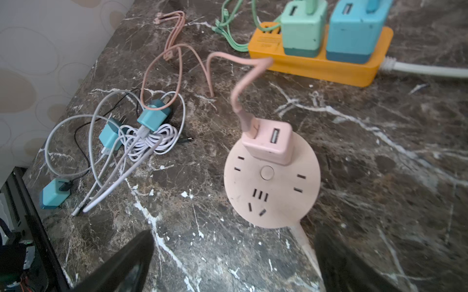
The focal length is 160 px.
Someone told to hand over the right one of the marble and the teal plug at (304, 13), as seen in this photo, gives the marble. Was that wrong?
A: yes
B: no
B

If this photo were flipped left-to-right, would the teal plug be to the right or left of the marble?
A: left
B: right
B

